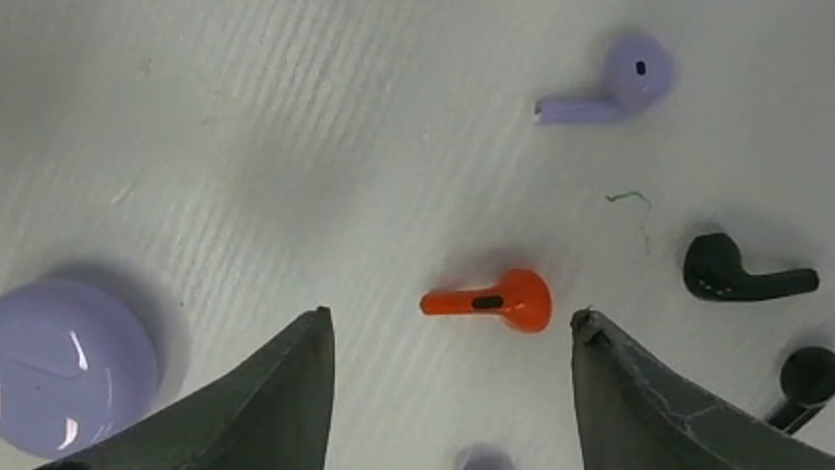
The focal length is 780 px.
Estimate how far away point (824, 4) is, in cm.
17.5
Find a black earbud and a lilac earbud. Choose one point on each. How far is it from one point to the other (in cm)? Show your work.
Black earbud: at (814, 373), depth ≈ 18.7 cm
Lilac earbud: at (642, 74), depth ≈ 17.1 cm
Offset in the image plane ≈ 8.2 cm
Depth offset = 18.7 − 17.1 = 1.6 cm
Straight-line distance = √(offset in the image plane² + depth offset²) = √(8.2² + 1.6²) = 8.4 cm
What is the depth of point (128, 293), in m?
0.209
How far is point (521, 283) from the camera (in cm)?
19.0
